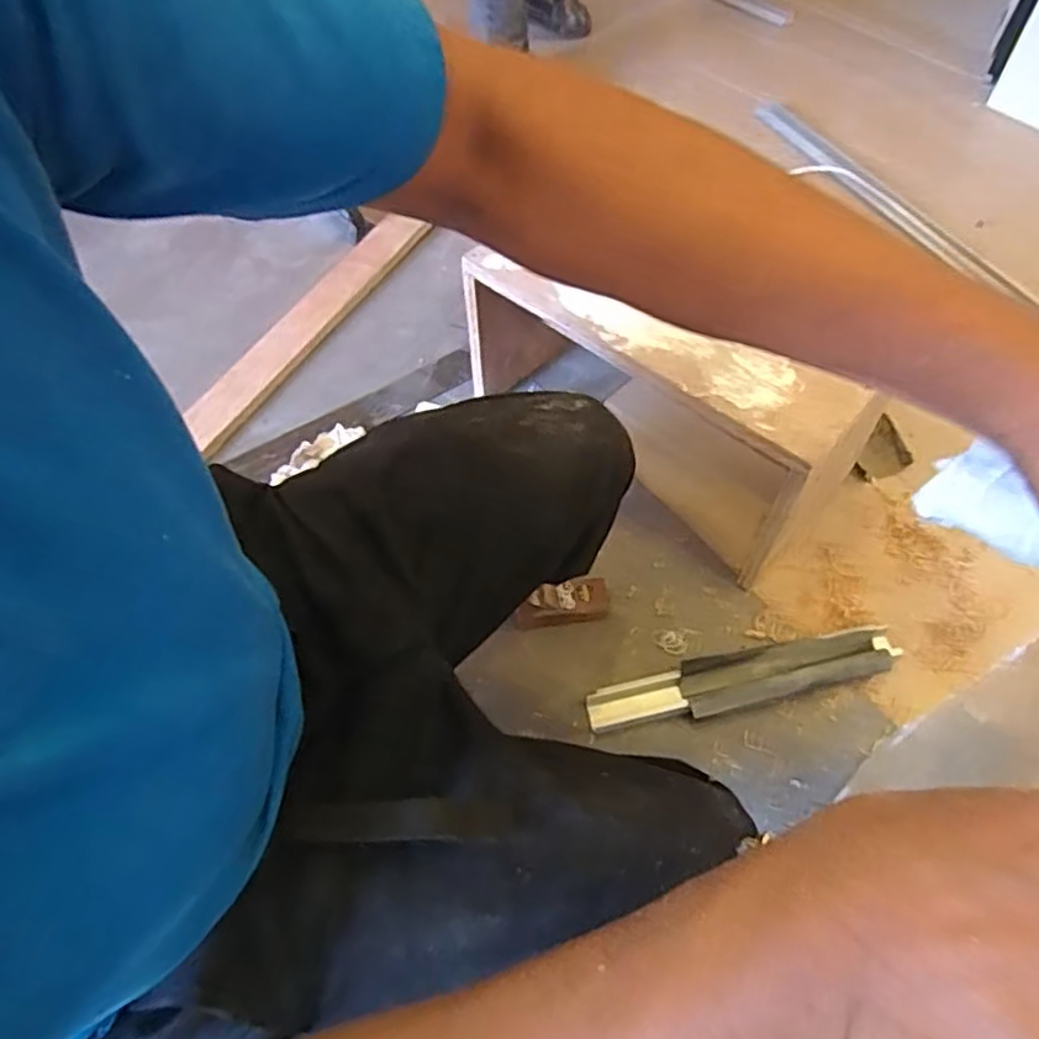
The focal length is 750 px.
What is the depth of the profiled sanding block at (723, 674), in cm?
81.9
